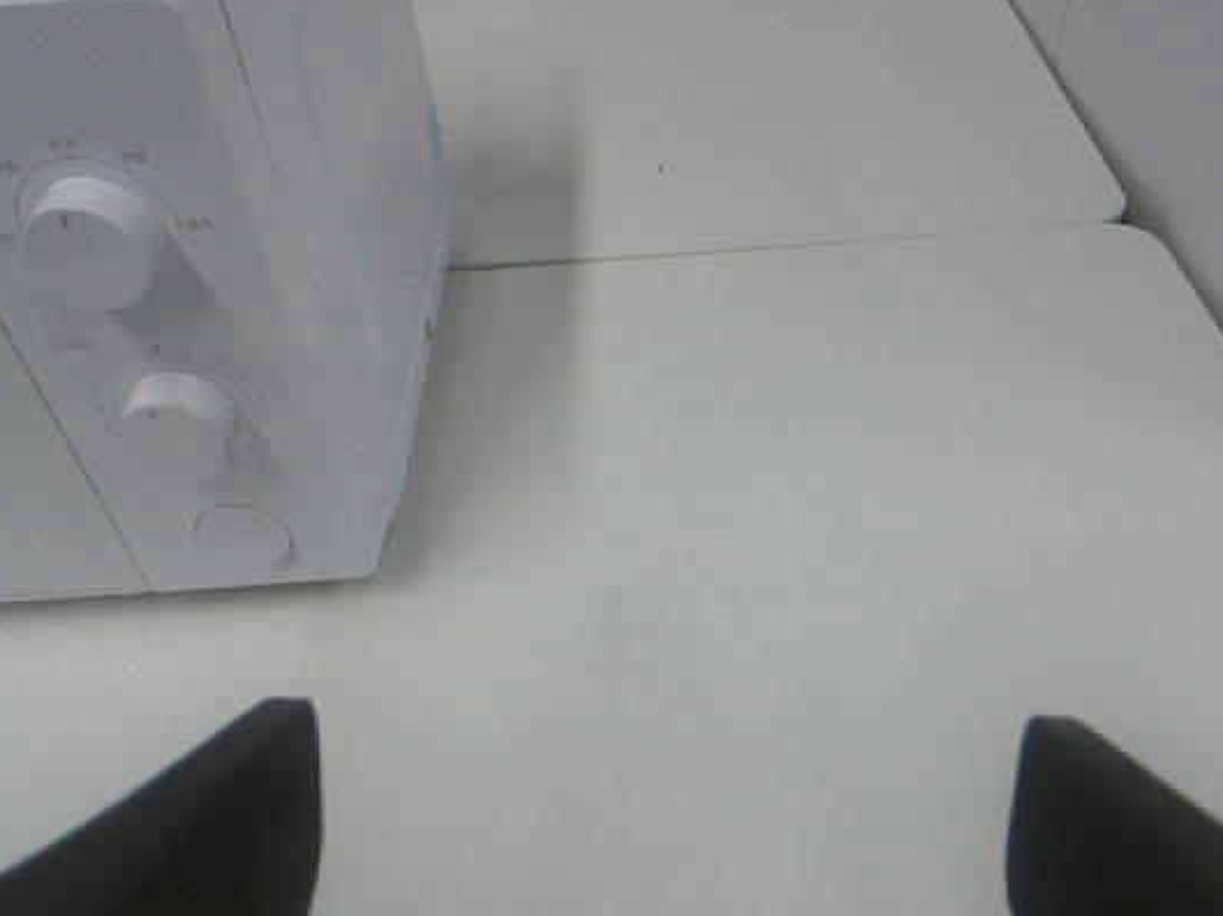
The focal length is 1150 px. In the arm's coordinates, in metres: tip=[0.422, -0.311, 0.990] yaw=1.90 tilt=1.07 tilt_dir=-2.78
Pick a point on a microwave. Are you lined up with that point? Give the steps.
Microwave: pixel (197, 200)
Going straight down, the gripper lands: below the picture
Gap right in the picture: about -0.147 m
Gap up in the picture: about 0.243 m
Picture right, in the arm's axes = (cos(yaw), sin(yaw)) = (cos(1.90), sin(1.90)) = (-0.323, 0.946)
Picture up, in the arm's axes = (-sin(yaw), cos(yaw)) = (-0.946, -0.323)
Move = gap right * picture right + gap up * picture up = -0.147 * (-0.323, 0.946) + 0.243 * (-0.946, -0.323) = (-0.182, -0.218) m
New position = tip + move = (0.422, -0.311) + (-0.182, -0.218) = (0.240, -0.529) m
Distance to move = sqrt((-0.182)^2 + (-0.218)^2) = 0.284 m
Lined up (within 0.02 m)? 0.284 >= 0.02, so no
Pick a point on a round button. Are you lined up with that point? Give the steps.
Round button: pixel (93, 241)
Going straight down, the gripper lands: below the picture
Gap right in the picture: about -0.174 m
Gap up in the picture: about 0.224 m
Picture right, in the arm's axes = (cos(yaw), sin(yaw)) = (cos(1.90), sin(1.90)) = (-0.323, 0.946)
Picture up, in the arm's axes = (-sin(yaw), cos(yaw)) = (-0.946, -0.323)
Move = gap right * picture right + gap up * picture up = -0.174 * (-0.323, 0.946) + 0.224 * (-0.946, -0.323) = (-0.156, -0.237) m
New position = tip + move = (0.422, -0.311) + (-0.156, -0.237) = (0.266, -0.548) m
Distance to move = sqrt((-0.156)^2 + (-0.237)^2) = 0.284 m
Lined up (within 0.02 m)? 0.284 >= 0.02, so no
